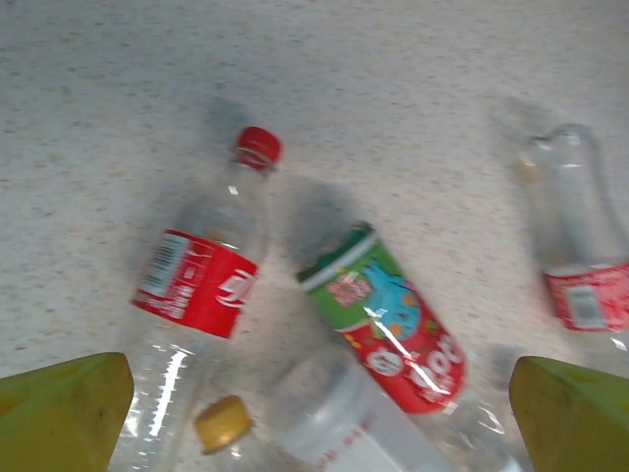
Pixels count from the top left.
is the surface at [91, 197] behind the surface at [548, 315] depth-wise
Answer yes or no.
No.

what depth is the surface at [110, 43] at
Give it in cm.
Its depth is about 27 centimeters.

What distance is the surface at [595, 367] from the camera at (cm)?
Close to 32 centimeters.

